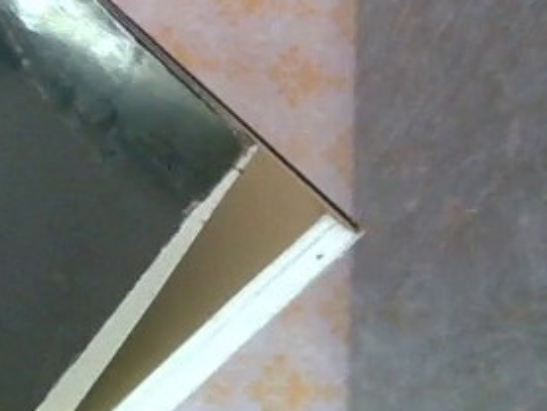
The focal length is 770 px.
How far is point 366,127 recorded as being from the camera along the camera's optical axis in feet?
2.06

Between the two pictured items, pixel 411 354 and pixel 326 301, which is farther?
pixel 326 301

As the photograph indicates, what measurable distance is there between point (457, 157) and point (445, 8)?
0.10 metres

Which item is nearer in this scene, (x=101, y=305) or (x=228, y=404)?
(x=101, y=305)

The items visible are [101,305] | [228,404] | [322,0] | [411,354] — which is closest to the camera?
[101,305]

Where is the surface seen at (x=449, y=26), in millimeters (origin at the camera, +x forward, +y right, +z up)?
(497, 117, 118)

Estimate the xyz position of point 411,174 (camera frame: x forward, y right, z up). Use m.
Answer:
(0.538, 0.097, 0.022)

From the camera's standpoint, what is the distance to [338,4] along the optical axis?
0.75 meters

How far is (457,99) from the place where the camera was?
0.48 m

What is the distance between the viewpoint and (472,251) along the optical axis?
451mm

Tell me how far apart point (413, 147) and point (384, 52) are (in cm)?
10.3

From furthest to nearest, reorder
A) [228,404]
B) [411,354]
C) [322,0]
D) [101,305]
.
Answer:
[322,0]
[228,404]
[411,354]
[101,305]

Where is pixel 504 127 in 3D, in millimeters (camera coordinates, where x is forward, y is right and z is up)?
(425, 130, 44)

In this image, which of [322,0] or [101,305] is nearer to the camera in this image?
[101,305]

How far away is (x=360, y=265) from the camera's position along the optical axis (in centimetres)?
61.7

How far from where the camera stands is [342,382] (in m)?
0.71

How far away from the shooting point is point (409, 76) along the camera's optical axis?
0.55 meters

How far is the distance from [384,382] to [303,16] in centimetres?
35.8

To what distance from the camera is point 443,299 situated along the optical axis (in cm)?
48.3

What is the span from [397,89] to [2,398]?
0.48m

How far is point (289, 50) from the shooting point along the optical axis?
729mm

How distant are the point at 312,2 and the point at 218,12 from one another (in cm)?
9.6

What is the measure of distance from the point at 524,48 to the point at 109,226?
34.5cm
